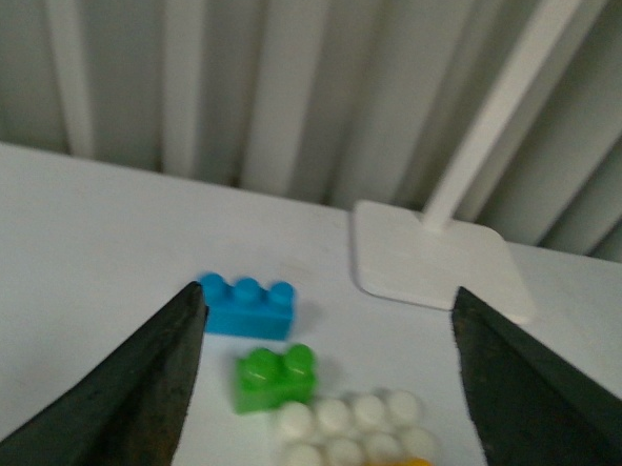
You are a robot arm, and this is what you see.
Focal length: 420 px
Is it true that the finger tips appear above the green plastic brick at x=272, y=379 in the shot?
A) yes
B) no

A

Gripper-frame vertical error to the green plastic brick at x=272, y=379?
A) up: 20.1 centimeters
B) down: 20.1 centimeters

B

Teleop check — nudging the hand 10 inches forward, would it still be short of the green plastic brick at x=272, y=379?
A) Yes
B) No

B

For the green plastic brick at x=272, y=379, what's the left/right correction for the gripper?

Left: 2.0 centimeters.

